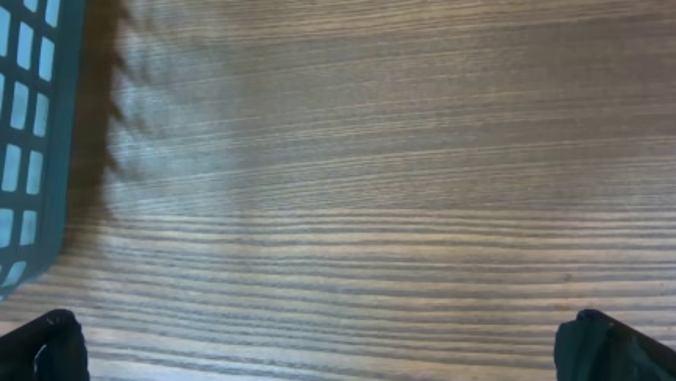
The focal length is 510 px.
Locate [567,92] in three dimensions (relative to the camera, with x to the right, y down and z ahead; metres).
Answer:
(0.147, -0.063, 0.323)

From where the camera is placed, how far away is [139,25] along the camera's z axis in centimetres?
36.3

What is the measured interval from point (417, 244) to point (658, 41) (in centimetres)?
20.1

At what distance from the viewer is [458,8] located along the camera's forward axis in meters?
0.336

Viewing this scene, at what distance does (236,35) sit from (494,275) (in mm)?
237

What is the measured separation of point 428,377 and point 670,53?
25.4cm

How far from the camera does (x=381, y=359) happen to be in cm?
32.4

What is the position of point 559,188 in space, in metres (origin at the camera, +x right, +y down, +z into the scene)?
(0.139, -0.002, 0.319)

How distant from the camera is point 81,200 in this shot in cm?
35.6

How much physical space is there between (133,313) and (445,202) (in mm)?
221

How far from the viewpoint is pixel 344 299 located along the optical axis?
1.080 feet

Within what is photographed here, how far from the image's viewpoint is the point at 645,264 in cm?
30.9

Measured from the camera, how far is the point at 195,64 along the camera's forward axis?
355 mm

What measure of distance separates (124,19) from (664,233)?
0.391 meters

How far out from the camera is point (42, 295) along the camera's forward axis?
354mm

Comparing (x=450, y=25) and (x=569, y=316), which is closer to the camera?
(x=569, y=316)

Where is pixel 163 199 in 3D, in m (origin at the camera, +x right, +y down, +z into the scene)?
(-0.121, 0.006, 0.350)

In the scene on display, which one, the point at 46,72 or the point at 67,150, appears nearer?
the point at 46,72

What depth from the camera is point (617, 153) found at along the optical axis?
0.316 meters

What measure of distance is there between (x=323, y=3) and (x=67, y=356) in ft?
1.001

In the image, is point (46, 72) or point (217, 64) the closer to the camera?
point (46, 72)
